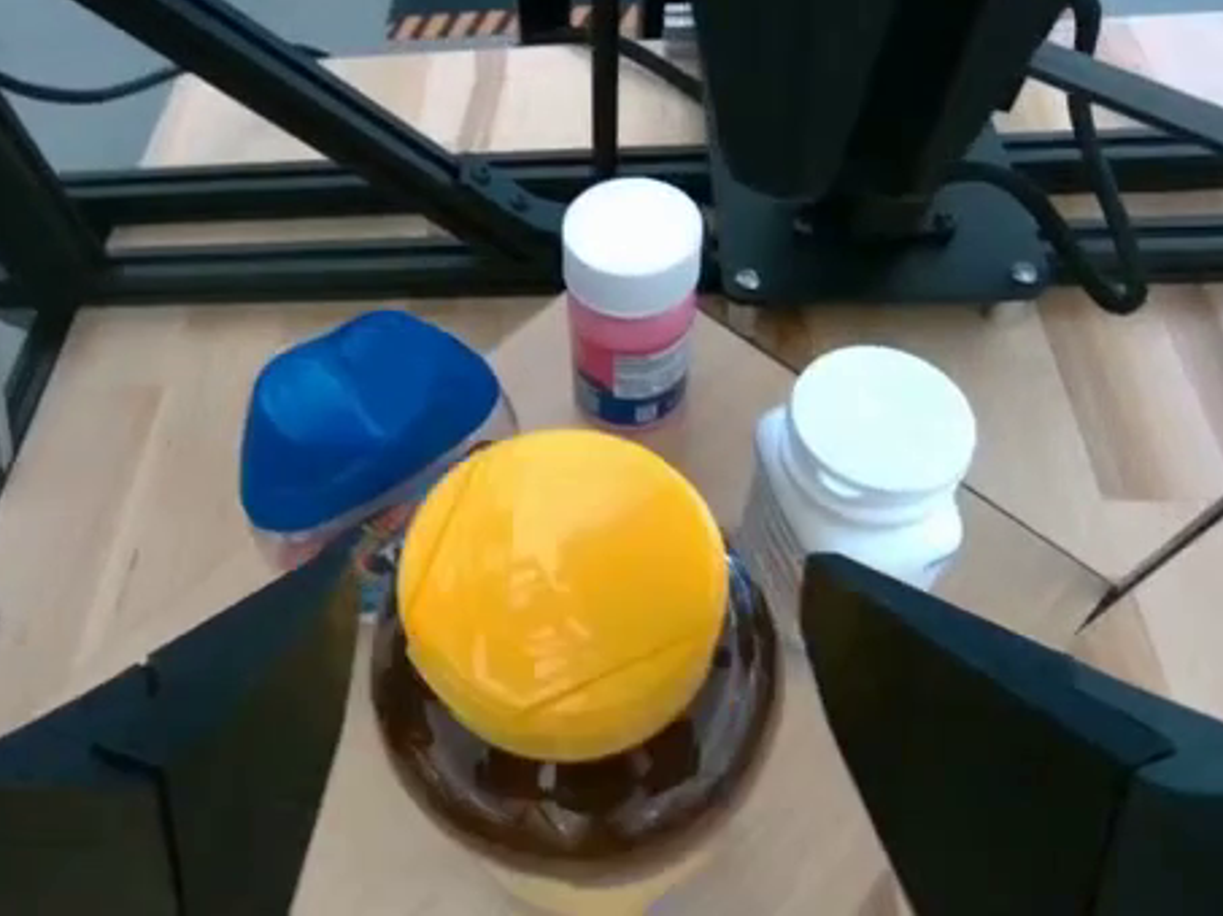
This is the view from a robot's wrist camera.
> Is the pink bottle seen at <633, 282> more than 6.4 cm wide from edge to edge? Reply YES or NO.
NO.
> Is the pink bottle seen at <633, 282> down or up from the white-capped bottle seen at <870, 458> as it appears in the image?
Up.
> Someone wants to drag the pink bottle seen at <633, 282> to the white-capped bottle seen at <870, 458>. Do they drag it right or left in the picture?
Right.
